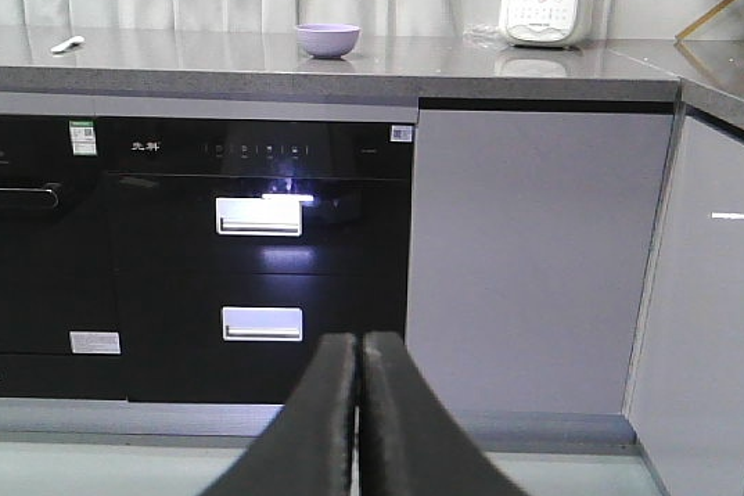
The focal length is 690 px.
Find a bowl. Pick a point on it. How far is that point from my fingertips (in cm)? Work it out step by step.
Where the fingertips would meet: at (362, 386), depth ≈ 12.0 cm
Bowl: at (324, 40), depth ≈ 132.1 cm
Forward = object depth - fingertip depth = 132.1 - 12.0 = 120.1 cm
Right of the fingertips ≈ -7.1 cm
Down from the fingertips ≈ -36.3 cm
Distance = √(forward² + right² + down²) = √(120.1² + (-7.1)² + (-36.3)²) = 125.7 cm
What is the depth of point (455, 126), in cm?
124.6
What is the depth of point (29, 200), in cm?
128.7
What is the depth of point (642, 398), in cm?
136.3
